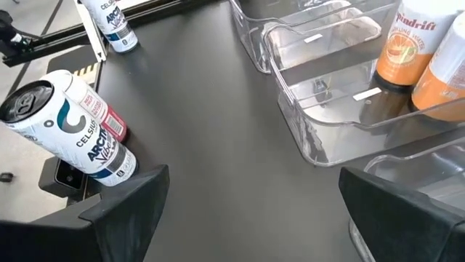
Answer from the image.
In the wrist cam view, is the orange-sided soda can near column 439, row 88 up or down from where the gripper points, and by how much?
0.010 m up

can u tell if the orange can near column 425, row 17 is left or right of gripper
right

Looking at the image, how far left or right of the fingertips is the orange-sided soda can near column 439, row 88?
0.218 m right

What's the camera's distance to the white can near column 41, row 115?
0.221 m

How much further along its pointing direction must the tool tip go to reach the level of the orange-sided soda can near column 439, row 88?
0.167 m

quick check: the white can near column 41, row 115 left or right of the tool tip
left

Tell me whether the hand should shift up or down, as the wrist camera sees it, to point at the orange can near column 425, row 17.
up

